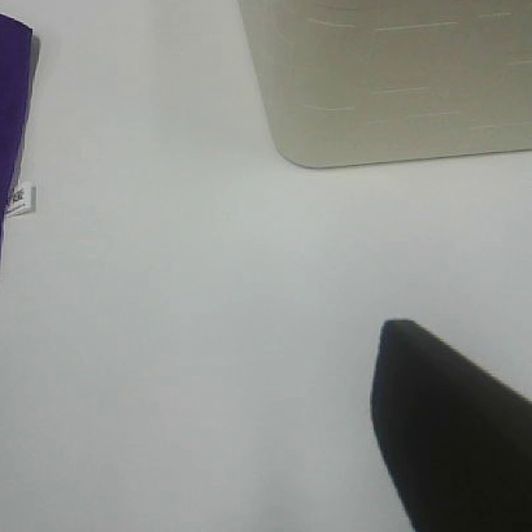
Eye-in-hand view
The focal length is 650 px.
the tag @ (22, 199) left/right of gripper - left
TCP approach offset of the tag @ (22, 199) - 32.8 centimetres
